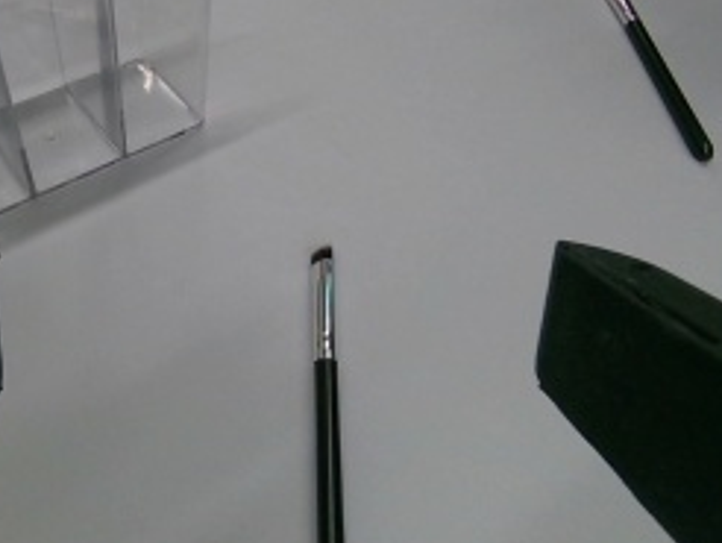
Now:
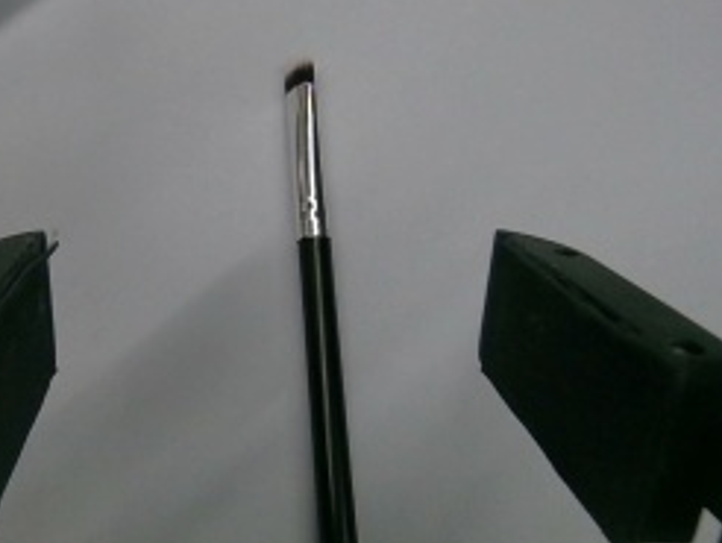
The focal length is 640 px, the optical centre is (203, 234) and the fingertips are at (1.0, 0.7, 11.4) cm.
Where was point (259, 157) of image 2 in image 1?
[291, 304]
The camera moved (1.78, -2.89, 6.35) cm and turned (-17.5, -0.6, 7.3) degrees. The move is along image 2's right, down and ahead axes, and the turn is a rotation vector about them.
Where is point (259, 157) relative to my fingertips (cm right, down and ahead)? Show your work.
Same point in image 1: (291, 304)
Lens distortion: small
Corrected for the turn = (291, 304) rotated by (17.5, 0.6, -7.3) degrees = (295, 95)
Disparity in y = 95 - 157 = -62 px
Pixels from centre = 95 - 234 = -139 px
Depth = (focal length * move down - pixels from centre * move ahead) / disparity = (640 * (-2.89) - (-139) * 6.35) / (-62) = (-1849.6 - (-882.65)) / (-62) = -966.95 / (-62) = 15.6 cm
Right of the camera = (x - centre x) * depth / focal length = (259 - 203) * 15.6 / 640 = 1.4 cm
Down from the camera = (y - centre y) * depth / focal length = (157 - 234) * 15.6 / 640 = -1.9 cm
Offset = (right, down, depth) - fingertips = (1.4, -1.9, 15.6) - (1.0, 0.7, 11.4) = (0.4, -2.6, 4.2) cm
Between the fingers? no
